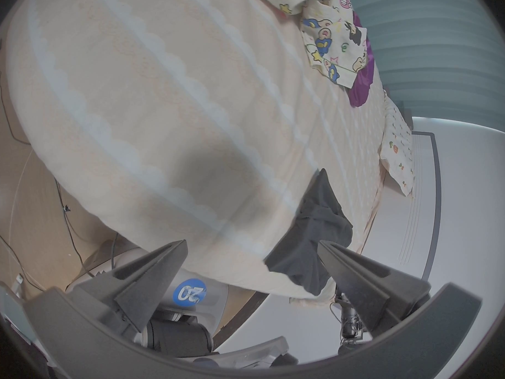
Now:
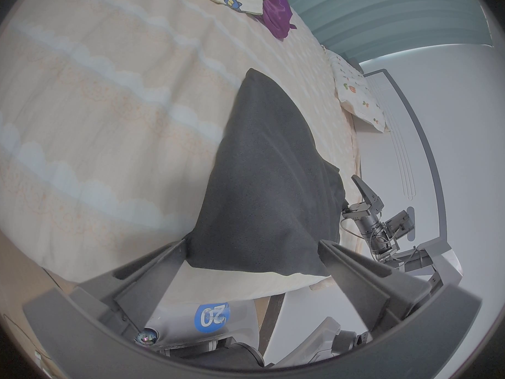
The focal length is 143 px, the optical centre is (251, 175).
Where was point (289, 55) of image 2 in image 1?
[354, 124]
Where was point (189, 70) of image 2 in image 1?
[296, 163]
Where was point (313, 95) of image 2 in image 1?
[359, 160]
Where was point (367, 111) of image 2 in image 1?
[400, 173]
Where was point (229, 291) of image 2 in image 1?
[265, 285]
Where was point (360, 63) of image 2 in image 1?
[413, 117]
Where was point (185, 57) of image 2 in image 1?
[296, 151]
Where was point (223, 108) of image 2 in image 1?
[304, 189]
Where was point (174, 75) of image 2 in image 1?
[288, 168]
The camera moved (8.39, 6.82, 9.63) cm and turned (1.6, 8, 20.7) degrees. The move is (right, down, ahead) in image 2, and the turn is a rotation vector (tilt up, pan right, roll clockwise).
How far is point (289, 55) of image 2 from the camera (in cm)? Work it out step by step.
Match in image 1: (354, 124)
Lens distortion: too large to triangulate
Estimated depth ≈ 27.3 cm
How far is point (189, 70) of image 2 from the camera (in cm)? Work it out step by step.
Match in image 1: (296, 163)
Lens distortion: too large to triangulate
Estimated depth ≈ 10.7 cm
